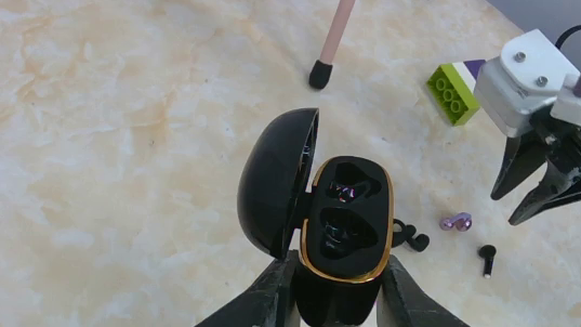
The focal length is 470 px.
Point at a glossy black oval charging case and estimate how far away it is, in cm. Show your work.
Position in the image: (340, 216)
Edge pixels: (265, 129), (377, 294)
Size in the image = √((377 − 265)² + (294 − 129)²) = 199 px
Actual size ≈ 5.0 cm
Distance from the camera = focal length × actual size ÷ size in the image = 470 × 5.0 ÷ 199 = 11.8 cm
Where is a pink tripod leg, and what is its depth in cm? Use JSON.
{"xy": [320, 73], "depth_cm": 46.0}
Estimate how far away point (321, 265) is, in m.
0.110
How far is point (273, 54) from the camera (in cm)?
47.4
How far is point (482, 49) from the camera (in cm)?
63.3
